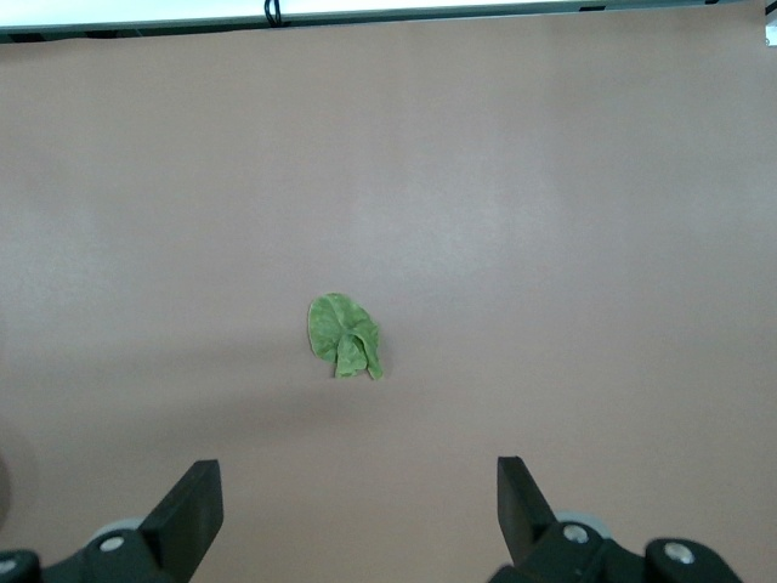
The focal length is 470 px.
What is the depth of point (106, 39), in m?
0.609
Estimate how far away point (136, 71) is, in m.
0.612
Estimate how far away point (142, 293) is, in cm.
61.9
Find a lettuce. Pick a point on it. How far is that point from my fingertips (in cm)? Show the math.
Where the fingertips would meet: pixel (360, 464), depth ≈ 16.4 cm
Lettuce: pixel (344, 335), depth ≈ 62.0 cm
Forward = object depth − fingertip depth = 62.0 − 16.4 = 45.6 cm
Right of the fingertips ≈ -5.2 cm
Down from the fingertips ≈ -0.4 cm
Total distance = √(forward² + right² + down²) = √(45.6² + (-5.2)² + (-0.4)²) = 45.9 cm
